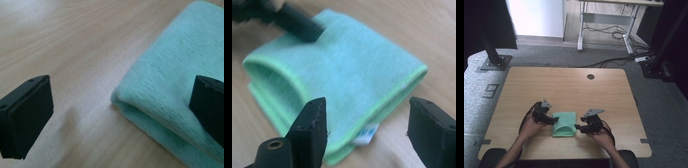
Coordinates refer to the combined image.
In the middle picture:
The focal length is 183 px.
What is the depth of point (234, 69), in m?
0.214
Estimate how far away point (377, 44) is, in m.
0.168
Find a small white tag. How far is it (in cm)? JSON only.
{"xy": [368, 134], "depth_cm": 14.2}
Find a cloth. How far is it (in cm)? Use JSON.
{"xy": [343, 71], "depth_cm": 16.3}
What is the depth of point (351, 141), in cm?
14.2
